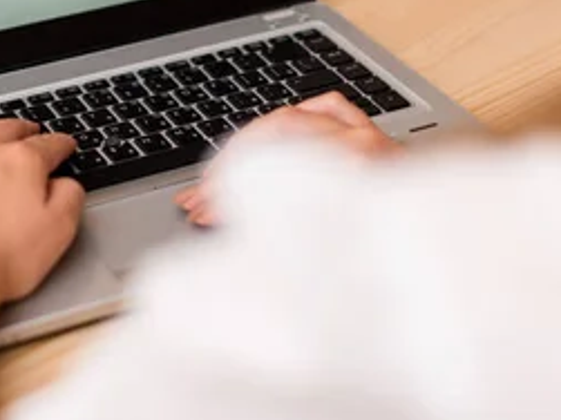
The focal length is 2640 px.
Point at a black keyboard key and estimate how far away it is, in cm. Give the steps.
Position in the image: (146, 166)
Edges: (81, 182), (211, 148)
Apparent size = √((211 - 81)² + (182 - 148)²) = 134 px
Real size ≈ 6.9 cm
Depth = focal length · real size / apparent size = 2640 · 6.9 / 134 = 135.9 cm
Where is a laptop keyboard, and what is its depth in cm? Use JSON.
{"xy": [157, 110], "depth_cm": 141.4}
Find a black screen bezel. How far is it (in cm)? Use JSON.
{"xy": [34, 34], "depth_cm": 147.0}
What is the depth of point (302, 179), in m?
0.970
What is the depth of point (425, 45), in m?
1.502
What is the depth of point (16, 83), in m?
1.447
